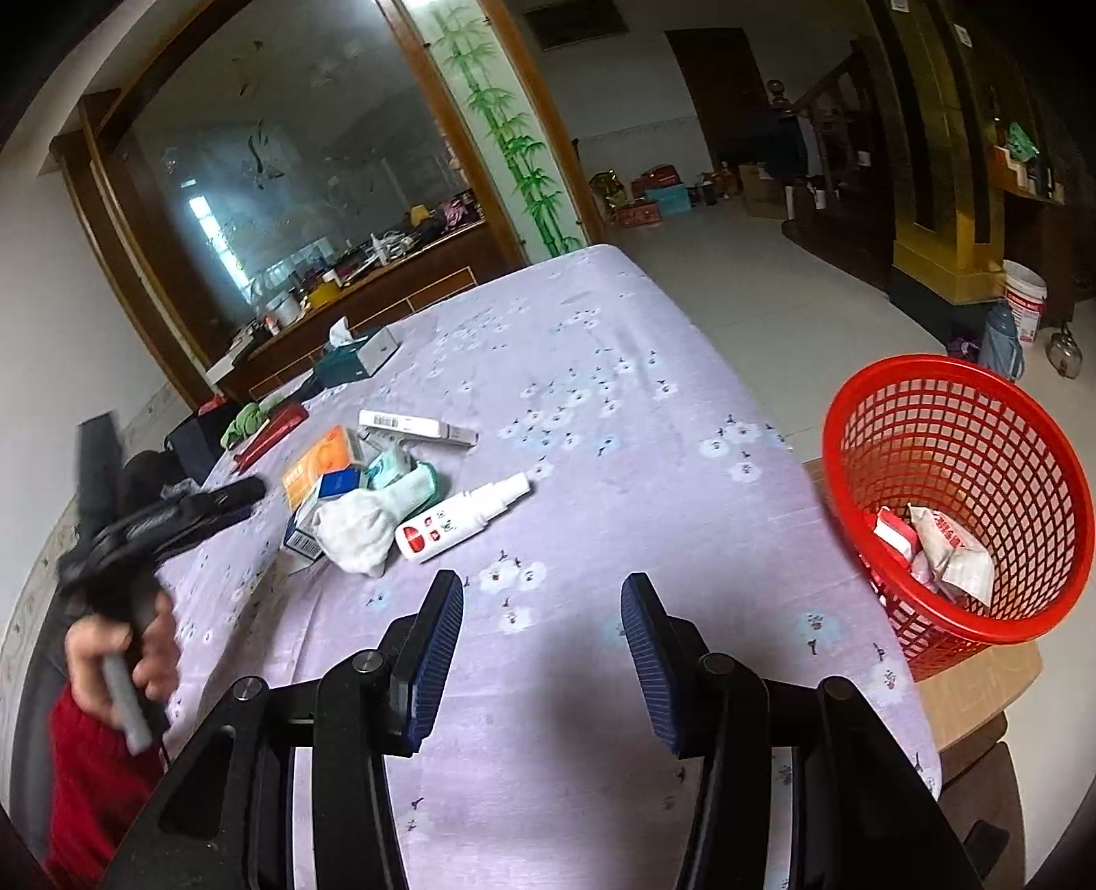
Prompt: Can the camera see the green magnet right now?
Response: Nope

Prompt: Locate a white spray bottle with one point. Write "N/A" for anything that's not in the picture.
Response: (466,516)

